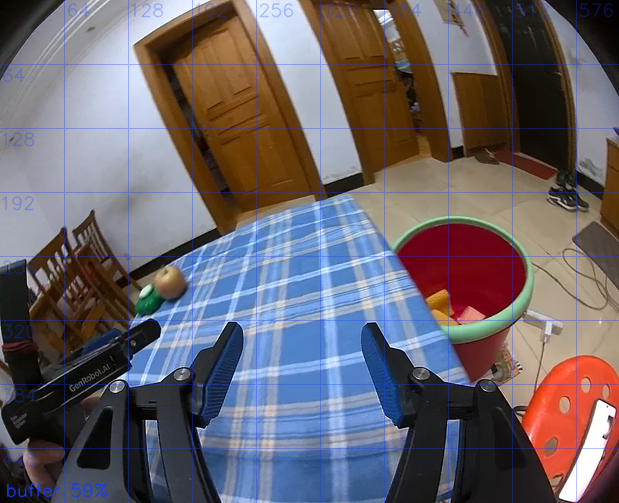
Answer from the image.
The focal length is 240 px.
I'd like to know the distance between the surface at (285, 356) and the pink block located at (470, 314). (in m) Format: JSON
{"result_m": 0.406}
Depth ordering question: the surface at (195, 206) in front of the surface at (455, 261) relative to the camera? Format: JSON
{"result": false}
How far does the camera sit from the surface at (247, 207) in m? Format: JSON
{"result_m": 2.357}
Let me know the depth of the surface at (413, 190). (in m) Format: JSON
{"result_m": 1.618}
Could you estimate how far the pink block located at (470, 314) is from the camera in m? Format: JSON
{"result_m": 0.412}
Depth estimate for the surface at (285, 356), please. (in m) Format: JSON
{"result_m": 0.258}
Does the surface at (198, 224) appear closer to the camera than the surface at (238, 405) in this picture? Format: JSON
{"result": false}
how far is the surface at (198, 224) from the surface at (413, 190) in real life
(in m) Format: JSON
{"result_m": 1.816}
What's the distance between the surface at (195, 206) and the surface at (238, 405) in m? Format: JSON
{"result_m": 1.972}
